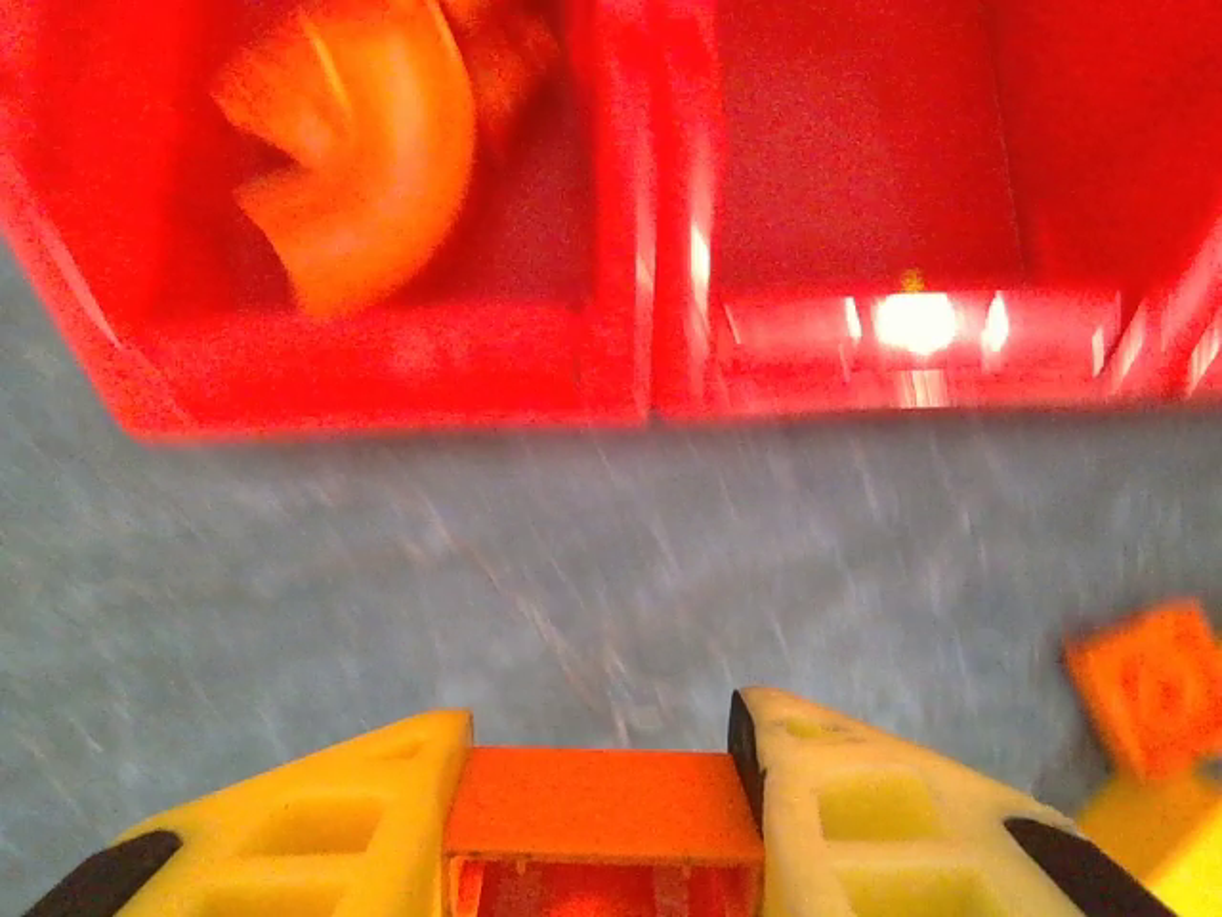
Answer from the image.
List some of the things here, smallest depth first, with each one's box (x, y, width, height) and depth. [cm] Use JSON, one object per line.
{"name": "red plastic bin", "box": [0, 0, 1222, 439], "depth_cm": 13.3}
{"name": "yellow plastic block", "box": [1079, 774, 143, 143], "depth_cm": 16.5}
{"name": "orange curved pipe", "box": [214, 0, 263, 317], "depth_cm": 17.6}

